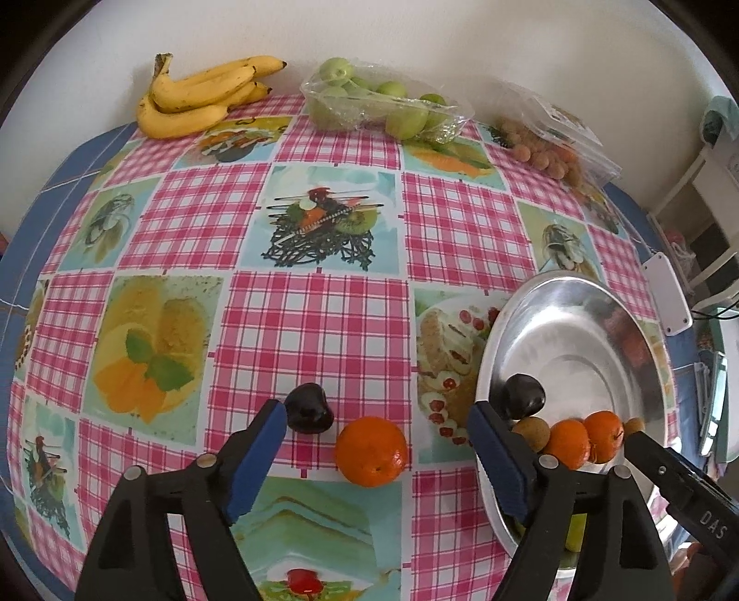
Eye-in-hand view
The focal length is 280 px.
1. Can you tell if the orange at column 372, row 451 is more than 7 inches away from the camera?
Options: Yes | No
No
2. I want the one farther from the camera, the dark plum at column 308, row 409 or the bowl at column 578, row 296.
Options: the bowl | the dark plum
the bowl
3. Let me check the distance from pixel column 446, row 440 to the dark plum at column 308, row 409.
Options: 3.3 inches | 1.7 inches
3.3 inches
4. what is distance of pixel column 190, row 170 to the camera
Options: 2.8 inches | 14.6 inches | 8.4 inches | 4.8 inches
8.4 inches
5. Which is closest to the camera between pixel column 419, row 284 and pixel column 386, row 493?
Options: pixel column 386, row 493 | pixel column 419, row 284
pixel column 386, row 493
6. What is the depth value of pixel column 446, row 440?
Options: 6.1 inches | 11.3 inches
6.1 inches
